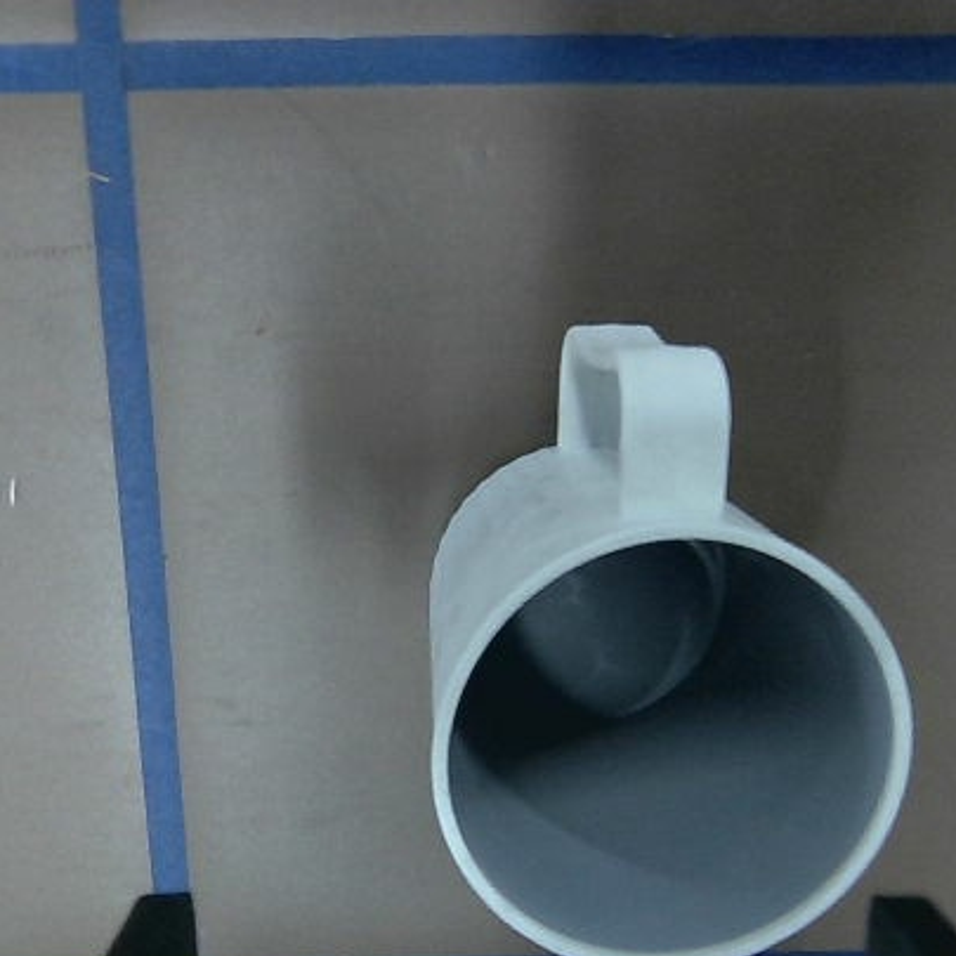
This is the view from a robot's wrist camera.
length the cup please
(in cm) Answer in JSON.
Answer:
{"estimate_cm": 11.5}
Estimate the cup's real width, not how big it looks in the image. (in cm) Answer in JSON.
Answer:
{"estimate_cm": 7.2}
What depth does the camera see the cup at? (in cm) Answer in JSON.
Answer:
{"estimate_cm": 27.2}
